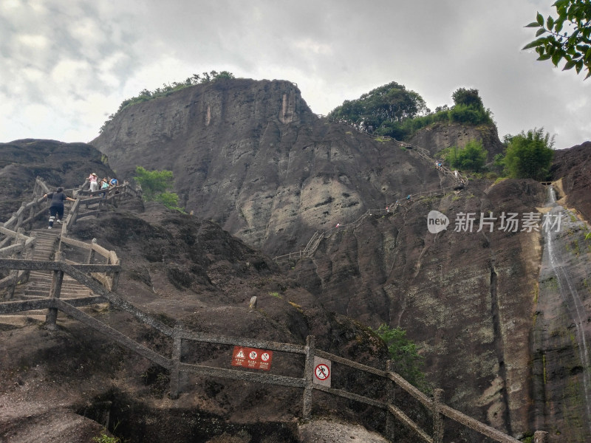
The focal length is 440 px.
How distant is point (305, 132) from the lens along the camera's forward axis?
54719mm

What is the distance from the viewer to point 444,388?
2447cm

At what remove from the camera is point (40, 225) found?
21.2m

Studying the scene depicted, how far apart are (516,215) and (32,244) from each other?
27.6 m

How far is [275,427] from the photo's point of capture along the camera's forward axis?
903 centimetres

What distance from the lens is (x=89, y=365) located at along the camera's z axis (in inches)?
339

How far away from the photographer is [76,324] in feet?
30.8

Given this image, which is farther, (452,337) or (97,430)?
(452,337)

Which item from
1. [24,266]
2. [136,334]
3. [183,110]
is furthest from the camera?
[183,110]

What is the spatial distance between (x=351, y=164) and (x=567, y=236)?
83.5 feet

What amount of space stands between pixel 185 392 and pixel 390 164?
137ft

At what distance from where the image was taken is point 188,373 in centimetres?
977

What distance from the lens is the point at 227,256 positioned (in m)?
22.7

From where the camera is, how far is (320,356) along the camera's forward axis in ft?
32.4

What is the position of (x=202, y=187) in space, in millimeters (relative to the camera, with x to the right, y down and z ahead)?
(-11298, -4153, 53656)

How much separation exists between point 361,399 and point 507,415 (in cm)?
1605

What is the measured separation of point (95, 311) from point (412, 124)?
168 ft

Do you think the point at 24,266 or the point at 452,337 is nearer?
the point at 24,266

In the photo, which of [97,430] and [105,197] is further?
[105,197]

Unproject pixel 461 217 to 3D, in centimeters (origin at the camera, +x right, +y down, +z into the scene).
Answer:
(1200, -29, 3212)

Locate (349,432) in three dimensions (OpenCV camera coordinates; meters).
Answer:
(1.12, 4.37, 9.20)

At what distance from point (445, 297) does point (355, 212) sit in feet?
48.3

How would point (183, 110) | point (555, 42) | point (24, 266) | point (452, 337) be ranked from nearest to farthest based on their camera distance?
point (555, 42) → point (24, 266) → point (452, 337) → point (183, 110)
